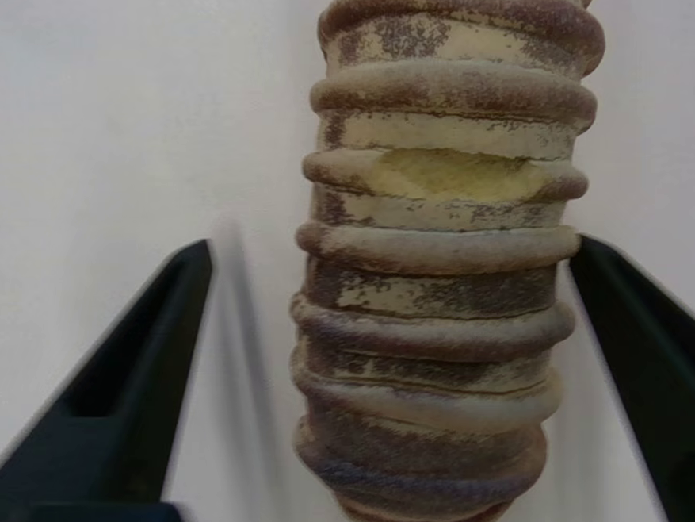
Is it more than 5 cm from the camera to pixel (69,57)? Yes.
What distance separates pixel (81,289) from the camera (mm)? 143 mm.
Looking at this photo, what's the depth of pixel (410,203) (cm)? 9.8 cm.
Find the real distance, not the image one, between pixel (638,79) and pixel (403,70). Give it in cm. 8.7 cm.
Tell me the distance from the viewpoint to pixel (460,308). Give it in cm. 10.5 cm.
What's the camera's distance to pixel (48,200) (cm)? 13.8 cm.
